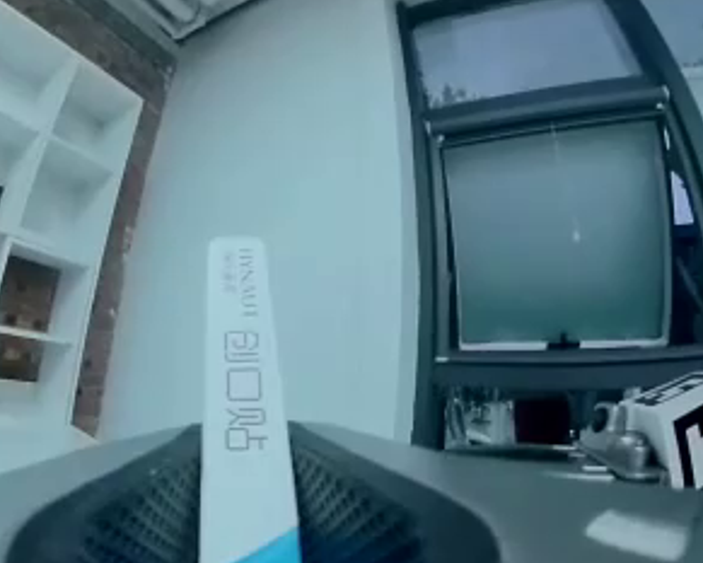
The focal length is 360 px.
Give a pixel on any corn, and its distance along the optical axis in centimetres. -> The camera can't see the corn from here.
